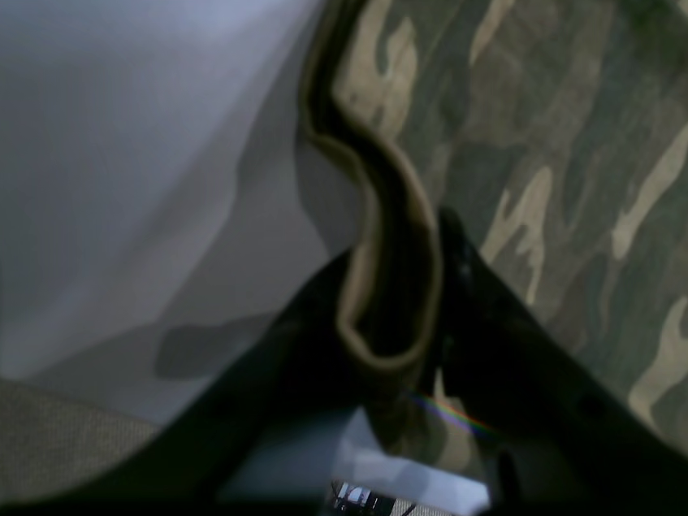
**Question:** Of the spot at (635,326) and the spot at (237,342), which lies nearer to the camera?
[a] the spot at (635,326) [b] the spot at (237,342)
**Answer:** b

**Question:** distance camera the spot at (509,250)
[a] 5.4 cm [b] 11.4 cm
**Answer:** b

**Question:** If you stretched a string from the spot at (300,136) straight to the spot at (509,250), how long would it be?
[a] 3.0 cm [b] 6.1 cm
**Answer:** b

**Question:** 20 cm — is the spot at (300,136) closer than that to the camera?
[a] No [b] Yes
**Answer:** b

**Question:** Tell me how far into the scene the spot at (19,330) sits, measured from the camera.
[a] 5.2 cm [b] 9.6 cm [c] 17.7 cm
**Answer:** b

